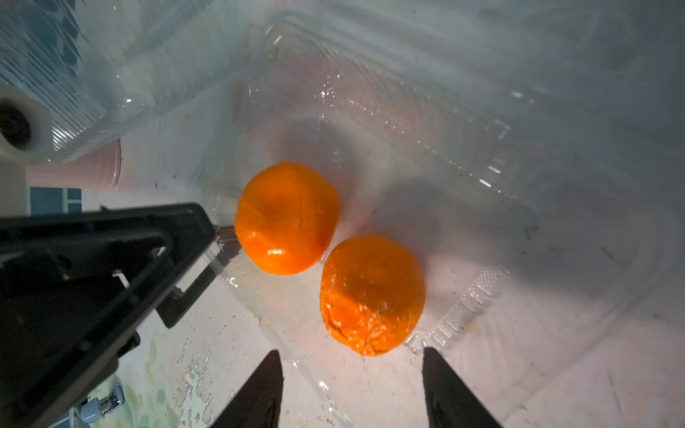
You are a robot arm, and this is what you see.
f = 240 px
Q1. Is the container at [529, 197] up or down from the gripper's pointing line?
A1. Up.

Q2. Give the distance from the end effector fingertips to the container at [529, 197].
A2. 110 mm.

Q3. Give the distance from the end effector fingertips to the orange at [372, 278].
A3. 32 mm.

